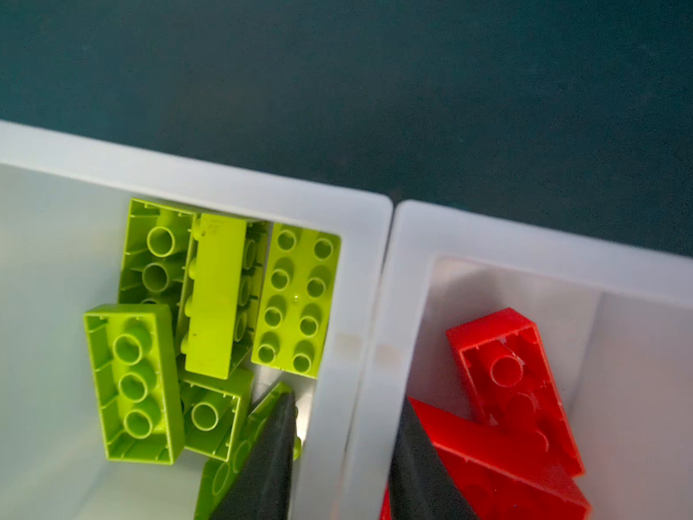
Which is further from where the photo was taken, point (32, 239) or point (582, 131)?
point (582, 131)

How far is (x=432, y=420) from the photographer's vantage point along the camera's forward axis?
11.9 cm

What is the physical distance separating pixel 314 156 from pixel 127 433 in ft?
0.44

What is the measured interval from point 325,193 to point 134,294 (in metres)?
0.10

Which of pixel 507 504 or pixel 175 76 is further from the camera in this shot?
pixel 175 76

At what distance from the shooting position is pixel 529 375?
0.12 m

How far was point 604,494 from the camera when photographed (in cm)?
12.2

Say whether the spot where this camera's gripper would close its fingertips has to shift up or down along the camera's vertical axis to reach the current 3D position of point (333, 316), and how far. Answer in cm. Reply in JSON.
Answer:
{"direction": "up", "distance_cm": 3.2}

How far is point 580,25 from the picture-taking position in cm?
12.8

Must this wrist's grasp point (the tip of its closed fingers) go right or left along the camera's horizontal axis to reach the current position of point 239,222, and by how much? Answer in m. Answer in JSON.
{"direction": "left", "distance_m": 0.031}

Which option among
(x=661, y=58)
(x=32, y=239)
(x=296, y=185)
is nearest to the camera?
(x=296, y=185)

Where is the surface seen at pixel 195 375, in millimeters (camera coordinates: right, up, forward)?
(-61, -43, 117)

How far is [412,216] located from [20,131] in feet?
0.32

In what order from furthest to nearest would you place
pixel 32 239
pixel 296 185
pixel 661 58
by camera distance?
pixel 661 58 → pixel 32 239 → pixel 296 185

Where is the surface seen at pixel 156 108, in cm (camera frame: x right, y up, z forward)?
(-9.8, 7.4, 14.0)

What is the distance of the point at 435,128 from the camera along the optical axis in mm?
136

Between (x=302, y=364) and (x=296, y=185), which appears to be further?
(x=302, y=364)

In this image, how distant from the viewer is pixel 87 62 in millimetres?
138

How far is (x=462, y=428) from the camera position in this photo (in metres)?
0.12

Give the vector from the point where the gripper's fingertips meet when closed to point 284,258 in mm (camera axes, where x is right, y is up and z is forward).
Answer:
(-16, 45, 10)

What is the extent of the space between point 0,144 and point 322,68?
4.63 inches

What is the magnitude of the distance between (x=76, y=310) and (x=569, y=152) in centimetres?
21.8

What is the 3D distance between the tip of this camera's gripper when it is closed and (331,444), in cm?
2.7

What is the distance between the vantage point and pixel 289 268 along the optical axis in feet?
0.35

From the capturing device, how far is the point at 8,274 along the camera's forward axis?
8.9 centimetres

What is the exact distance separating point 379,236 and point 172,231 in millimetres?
87

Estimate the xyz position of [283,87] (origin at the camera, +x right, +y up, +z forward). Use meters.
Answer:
(-0.031, 0.079, 0.136)
